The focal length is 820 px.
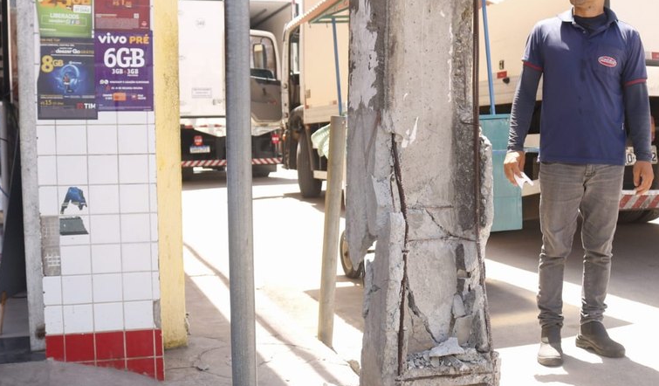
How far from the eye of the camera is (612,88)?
4296 mm

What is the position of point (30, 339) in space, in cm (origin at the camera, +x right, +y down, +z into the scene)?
(-135, 67, 383)

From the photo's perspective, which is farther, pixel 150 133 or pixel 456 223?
pixel 150 133

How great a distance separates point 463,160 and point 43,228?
1.84 m

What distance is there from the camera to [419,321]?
9.90 feet

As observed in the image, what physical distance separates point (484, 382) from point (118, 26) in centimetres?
214

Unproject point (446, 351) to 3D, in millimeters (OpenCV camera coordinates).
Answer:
(423, 572, 2958)

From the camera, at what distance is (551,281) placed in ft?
14.5

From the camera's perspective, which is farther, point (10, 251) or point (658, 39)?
point (658, 39)

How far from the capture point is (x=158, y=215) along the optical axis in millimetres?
3851

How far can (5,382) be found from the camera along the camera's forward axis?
3535 millimetres

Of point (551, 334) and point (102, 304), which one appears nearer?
point (102, 304)

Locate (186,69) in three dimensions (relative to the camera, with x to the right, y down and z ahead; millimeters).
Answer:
(-2698, -2335, 15793)

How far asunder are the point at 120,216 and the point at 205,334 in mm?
1212

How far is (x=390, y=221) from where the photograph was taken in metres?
2.96

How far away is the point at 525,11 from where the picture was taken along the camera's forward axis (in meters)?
7.06

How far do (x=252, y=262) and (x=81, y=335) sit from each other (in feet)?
6.15

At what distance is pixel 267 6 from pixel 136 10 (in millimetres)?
13536

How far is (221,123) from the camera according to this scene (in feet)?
52.9

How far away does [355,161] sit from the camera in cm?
318

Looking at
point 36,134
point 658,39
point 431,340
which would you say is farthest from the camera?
point 658,39

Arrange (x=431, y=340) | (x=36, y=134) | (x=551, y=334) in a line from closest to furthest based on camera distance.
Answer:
(x=431, y=340) → (x=36, y=134) → (x=551, y=334)

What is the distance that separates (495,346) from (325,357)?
3.86ft
